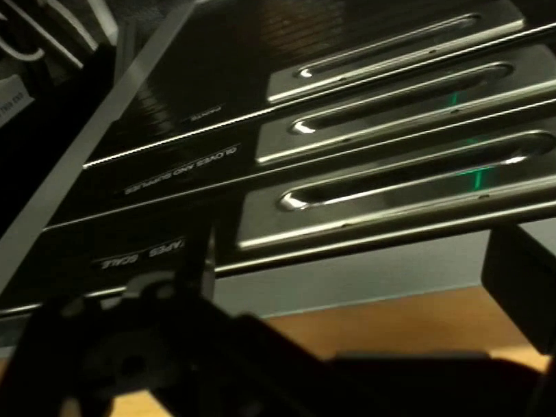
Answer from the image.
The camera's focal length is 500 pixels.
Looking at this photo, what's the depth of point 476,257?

20.2 centimeters

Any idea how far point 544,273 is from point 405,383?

6.5 centimeters

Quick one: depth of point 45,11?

100.4 centimeters

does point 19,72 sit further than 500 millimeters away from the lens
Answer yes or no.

yes

